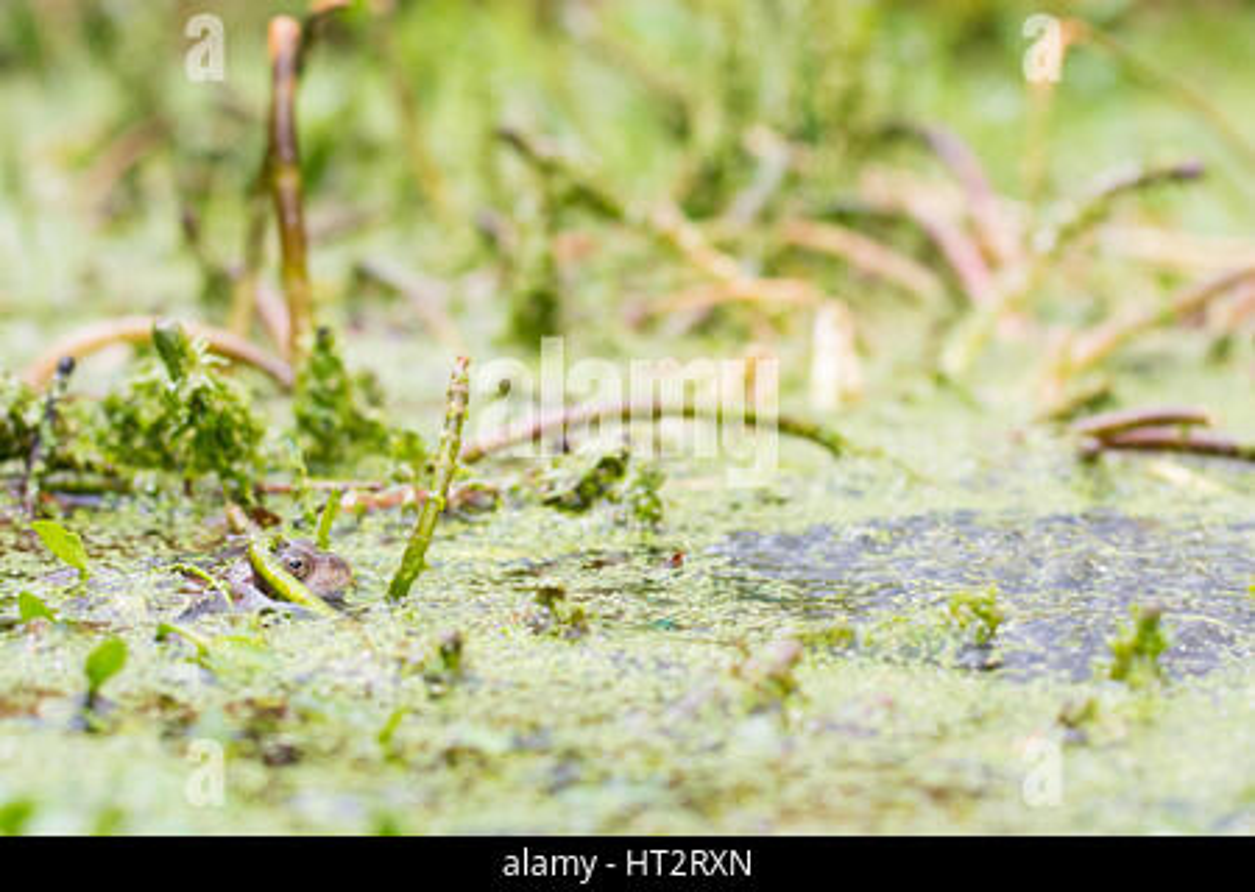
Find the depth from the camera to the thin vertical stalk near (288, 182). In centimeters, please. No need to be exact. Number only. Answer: 108
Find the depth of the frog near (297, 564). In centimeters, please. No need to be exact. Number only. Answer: 85
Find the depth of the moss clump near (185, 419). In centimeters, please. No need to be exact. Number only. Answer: 93
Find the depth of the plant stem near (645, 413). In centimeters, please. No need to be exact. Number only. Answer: 100
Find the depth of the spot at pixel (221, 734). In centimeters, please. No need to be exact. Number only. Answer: 74
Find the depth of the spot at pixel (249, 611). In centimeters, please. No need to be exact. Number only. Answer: 82
